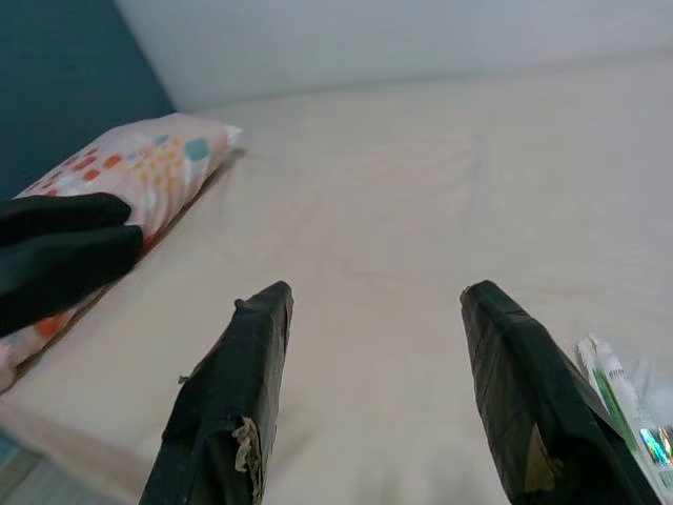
Find a dark teal panel. Give the pixel, then the depth in cm. (Use "null" if it's out of view.)
Answer:
(63, 84), 95.4 cm
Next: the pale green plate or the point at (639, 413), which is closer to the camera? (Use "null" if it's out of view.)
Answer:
null
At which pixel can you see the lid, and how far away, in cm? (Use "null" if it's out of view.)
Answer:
null
